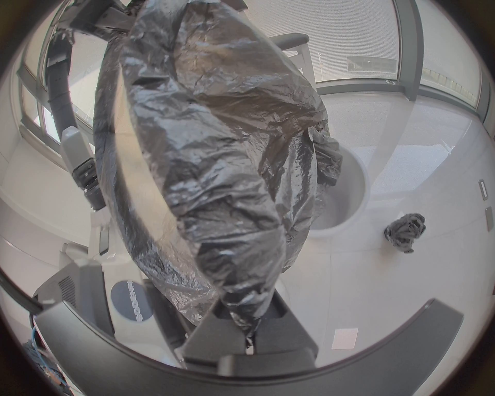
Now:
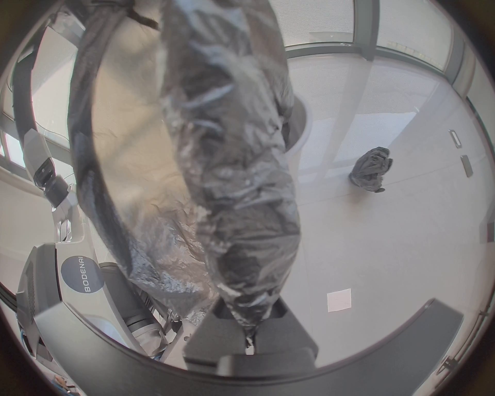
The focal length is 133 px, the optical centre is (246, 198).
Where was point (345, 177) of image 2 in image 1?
[379, 230]
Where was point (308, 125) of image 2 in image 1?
[366, 198]
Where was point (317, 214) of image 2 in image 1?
[348, 263]
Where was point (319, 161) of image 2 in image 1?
hidden
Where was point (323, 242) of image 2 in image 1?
[348, 290]
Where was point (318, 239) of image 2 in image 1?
[345, 286]
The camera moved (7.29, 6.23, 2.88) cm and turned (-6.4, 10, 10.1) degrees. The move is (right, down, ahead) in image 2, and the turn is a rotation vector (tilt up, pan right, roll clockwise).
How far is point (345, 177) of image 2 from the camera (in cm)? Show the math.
Match in image 1: (379, 230)
Lens distortion: too large to triangulate
Estimated depth ≈ 36.4 cm
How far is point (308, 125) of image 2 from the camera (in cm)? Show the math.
Match in image 1: (366, 198)
Lens distortion: too large to triangulate
Estimated depth ≈ 18.9 cm
